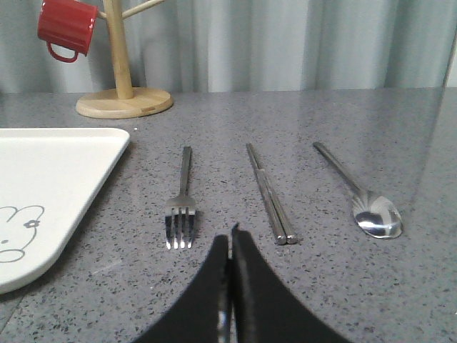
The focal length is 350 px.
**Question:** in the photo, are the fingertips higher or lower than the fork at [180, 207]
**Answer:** lower

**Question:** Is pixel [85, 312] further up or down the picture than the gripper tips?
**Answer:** down

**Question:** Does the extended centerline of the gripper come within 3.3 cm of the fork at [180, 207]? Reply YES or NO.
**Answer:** NO

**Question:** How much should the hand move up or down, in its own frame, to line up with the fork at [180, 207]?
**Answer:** 5.7 cm down

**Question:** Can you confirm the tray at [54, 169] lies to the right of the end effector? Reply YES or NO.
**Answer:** NO

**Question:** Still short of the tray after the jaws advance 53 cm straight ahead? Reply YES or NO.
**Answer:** NO

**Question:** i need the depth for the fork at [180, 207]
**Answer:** 27.3 cm

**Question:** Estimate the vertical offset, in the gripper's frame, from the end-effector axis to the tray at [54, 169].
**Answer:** 6.3 cm down

